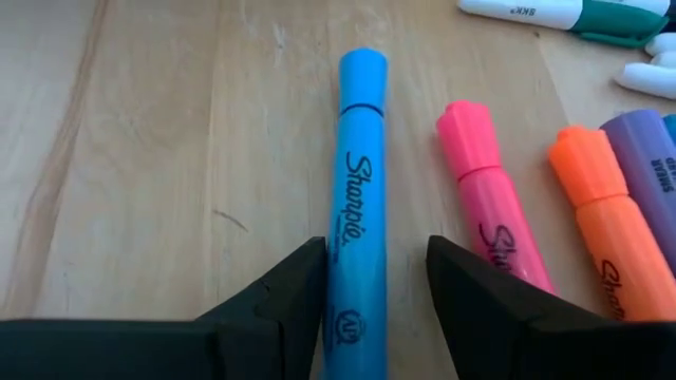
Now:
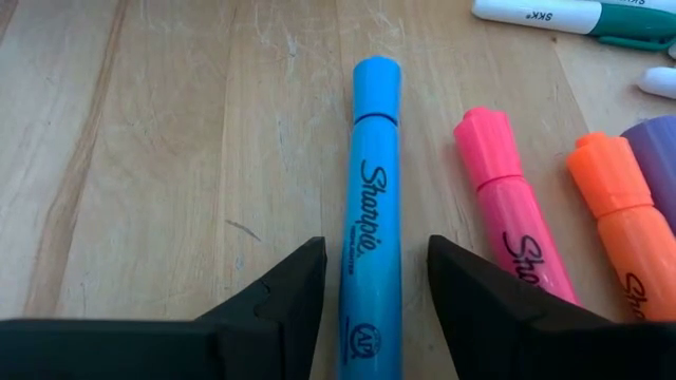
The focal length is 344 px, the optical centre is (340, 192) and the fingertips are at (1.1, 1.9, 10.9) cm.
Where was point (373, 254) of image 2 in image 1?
[358, 243]
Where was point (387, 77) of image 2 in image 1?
[373, 69]
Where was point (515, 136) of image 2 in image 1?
[496, 129]
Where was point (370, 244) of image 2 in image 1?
[355, 232]
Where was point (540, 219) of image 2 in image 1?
[518, 209]
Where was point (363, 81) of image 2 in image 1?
[350, 73]
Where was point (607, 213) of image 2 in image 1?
[586, 203]
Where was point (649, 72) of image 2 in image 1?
[626, 67]
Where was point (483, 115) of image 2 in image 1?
[464, 108]
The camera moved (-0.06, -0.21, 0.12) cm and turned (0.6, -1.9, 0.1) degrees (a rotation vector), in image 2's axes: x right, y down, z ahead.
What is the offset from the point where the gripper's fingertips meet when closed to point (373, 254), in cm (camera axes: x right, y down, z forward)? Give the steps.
In image 1: (358, 243)
Lens distortion: small
With the camera's turn undone = (358, 243) rotated by (-0.6, 1.9, -0.1) degrees = (370, 247)
Disparity in y = 247 - 254 = -7 px, too small to triangulate
Estimated depth ≈ 10.1 cm
Right of the camera = (x - centre x) * depth / focal length = (373 - 340) * 10.1 / 344 = 1.0 cm
Down from the camera = (y - centre y) * depth / focal length = (254 - 192) * 10.1 / 344 = 1.8 cm
From the fingertips = (right, down, depth) - fingertips = (1.0, 1.8, 10.1) - (1.1, 1.9, 10.9) = (-0.1, -0.1, -0.8) cm
Would closing now pinch that exact spot? yes
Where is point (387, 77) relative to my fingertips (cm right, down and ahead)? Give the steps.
In image 1: (373, 69)
Lens distortion: small
With the camera's turn undone = (373, 69) rotated by (-0.6, 1.9, -0.1) degrees = (384, 73)
Disparity in y = 73 - 77 = -4 px, too small to triangulate
Estimated depth ≈ 12.7 cm
Right of the camera = (x - centre x) * depth / focal length = (387 - 340) * 12.7 / 344 = 1.7 cm
Down from the camera = (y - centre y) * depth / focal length = (77 - 192) * 12.7 / 344 = -4.2 cm
From the fingertips = (right, down, depth) - fingertips = (1.7, -4.2, 12.7) - (1.1, 1.9, 10.9) = (0.6, -6.1, 1.8) cm
Would closing now pinch that exact spot? no
